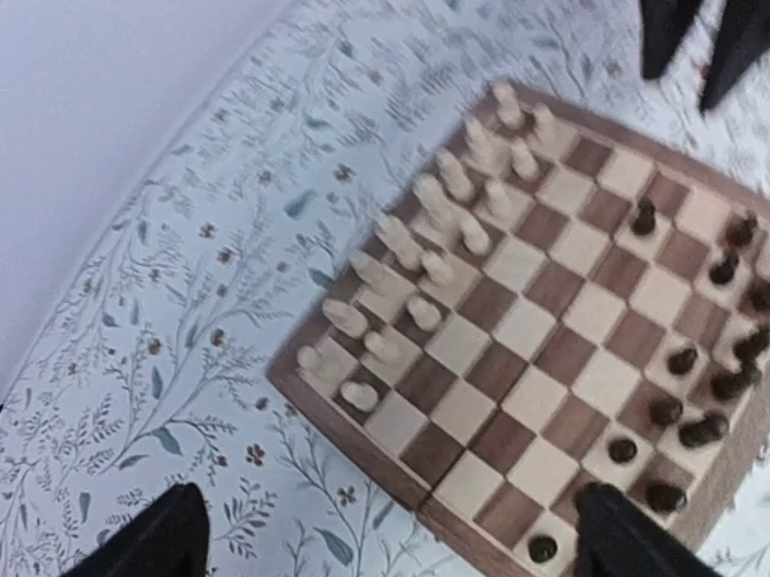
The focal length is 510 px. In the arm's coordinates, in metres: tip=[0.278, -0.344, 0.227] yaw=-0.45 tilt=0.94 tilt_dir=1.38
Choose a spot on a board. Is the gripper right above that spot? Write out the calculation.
Board: pixel (501, 413)
Spot straight below the gripper: (510, 495)
Gap right in the picture: about -0.003 m
Gap up in the picture: about 0.047 m
Picture right, in the arm's axes = (cos(yaw), sin(yaw)) = (cos(-0.45), sin(-0.45)) = (0.900, -0.435)
Picture up, in the arm's axes = (-sin(yaw), cos(yaw)) = (0.435, 0.900)
Move = gap right * picture right + gap up * picture up = -0.003 * (0.900, -0.435) + 0.047 * (0.435, 0.900) = (0.018, 0.044) m
Target = tip + move = (0.278, -0.344) + (0.018, 0.044) = (0.296, -0.300) m
Length of the move = sqrt(0.018^2 + 0.044^2) = 0.048 m
Lined up (within 0.02 m)? 0.048 >= 0.02, so no
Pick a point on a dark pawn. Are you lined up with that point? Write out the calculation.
Dark pawn: pixel (711, 428)
Spot straight below the gripper: (510, 495)
Gap right in the picture: about 0.109 m
Gap up in the picture: about 0.022 m
Picture right, in the arm's axes = (cos(yaw), sin(yaw)) = (cos(-0.45), sin(-0.45)) = (0.900, -0.435)
Picture up, in the arm's axes = (-sin(yaw), cos(yaw)) = (0.435, 0.900)
Move = gap right * picture right + gap up * picture up = 0.109 * (0.900, -0.435) + 0.022 * (0.435, 0.900) = (0.108, -0.028) m
Target = tip + move = (0.278, -0.344) + (0.108, -0.028) = (0.386, -0.372) m
Length of the move = sqrt(0.108^2 + (-0.028)^2) = 0.112 m
Lined up (within 0.02 m)? 0.112 >= 0.02, so no
